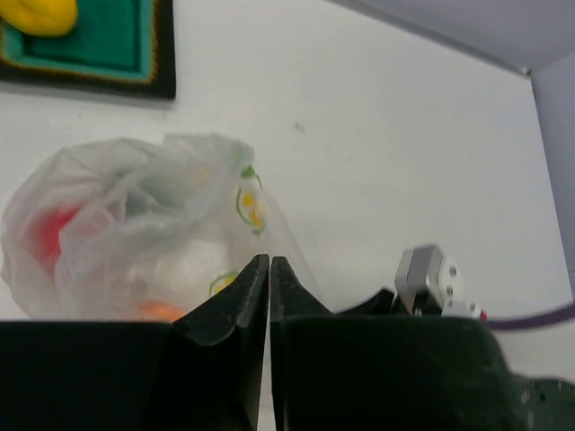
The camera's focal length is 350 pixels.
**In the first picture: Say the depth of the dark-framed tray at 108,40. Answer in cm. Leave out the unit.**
42.5

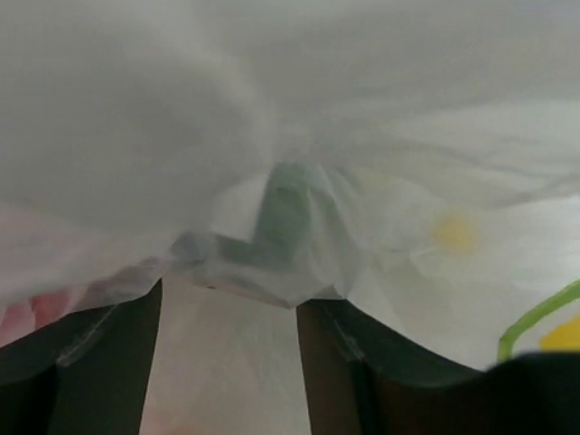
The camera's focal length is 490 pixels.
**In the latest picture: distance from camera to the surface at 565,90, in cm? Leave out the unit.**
19.8

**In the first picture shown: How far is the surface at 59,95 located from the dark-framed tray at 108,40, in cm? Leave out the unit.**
9.0

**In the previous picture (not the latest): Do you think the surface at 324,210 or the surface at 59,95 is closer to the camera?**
surface at 59,95

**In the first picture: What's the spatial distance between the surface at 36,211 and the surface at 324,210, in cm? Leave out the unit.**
35.2

